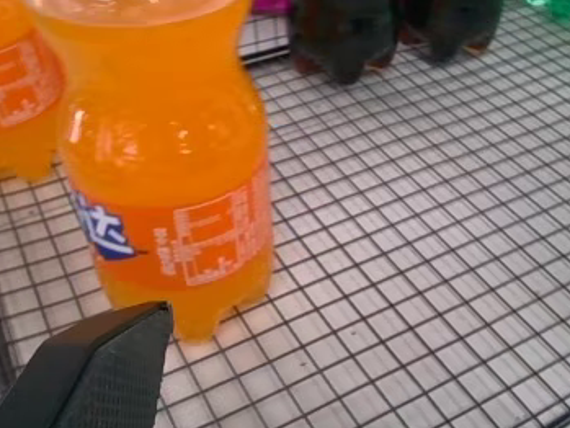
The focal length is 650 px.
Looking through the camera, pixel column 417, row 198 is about 28.8 centimeters away.
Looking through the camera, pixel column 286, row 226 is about 27.8 centimeters away.
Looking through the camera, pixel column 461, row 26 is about 34.9 centimeters away.
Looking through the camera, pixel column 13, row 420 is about 6.7 centimeters away.
